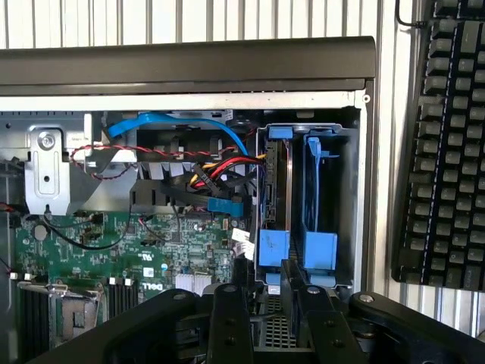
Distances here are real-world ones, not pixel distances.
1. What is the Euclidean distance between point (197, 197) and point (70, 129)? Say it as you would aloud.
Eighteen centimetres.
2. whats closer to the camera point (123, 58) or point (117, 268)
Point (123, 58).
3. Point (419, 306) and point (197, 197): which one is nearer to the camera?
Point (197, 197).
4. I'd like to know the distance between point (123, 58) and point (117, 268). Say it as you would aloud.
Twenty-eight centimetres.
5. How far does point (320, 119) lie from the point of view of this shot? Say it as you would aloud.
Twenty-one centimetres.
6. I'd like the distance from the camera to point (70, 129). Say it as you would aloud.
Twenty-nine centimetres.
7. How distant is point (186, 38) from point (419, 306)? Say it as you would aloud.
Forty-five centimetres.
